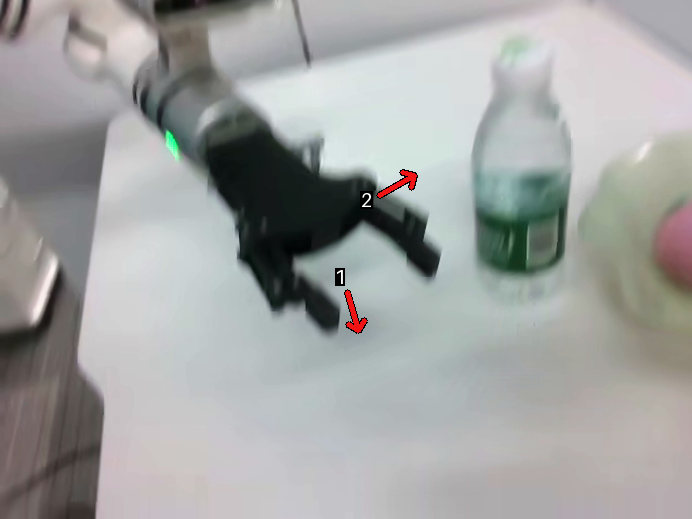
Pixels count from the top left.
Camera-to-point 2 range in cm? About 58.2 cm from the camera.
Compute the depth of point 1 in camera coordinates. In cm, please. Estimated at 45.5 cm.
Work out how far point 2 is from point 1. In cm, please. Somewhere around 18.5 cm.
